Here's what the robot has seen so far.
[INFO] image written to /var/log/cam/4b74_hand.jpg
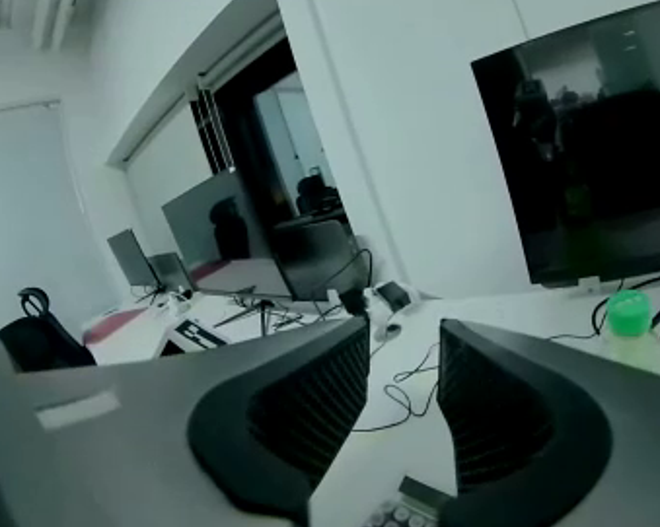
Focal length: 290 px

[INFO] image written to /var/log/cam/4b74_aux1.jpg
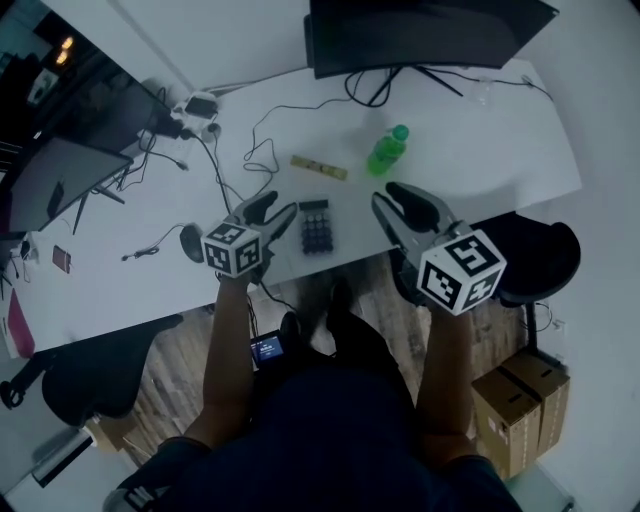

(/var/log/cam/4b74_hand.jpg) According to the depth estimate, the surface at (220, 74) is 114.8cm from the camera.
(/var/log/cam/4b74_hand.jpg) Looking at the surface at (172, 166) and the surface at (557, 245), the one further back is the surface at (172, 166).
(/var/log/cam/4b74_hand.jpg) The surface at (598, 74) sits 21.4cm from the camera.
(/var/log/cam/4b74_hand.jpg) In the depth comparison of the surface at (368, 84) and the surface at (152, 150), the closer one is the surface at (368, 84).
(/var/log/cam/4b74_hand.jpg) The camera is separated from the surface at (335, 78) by 65.9cm.
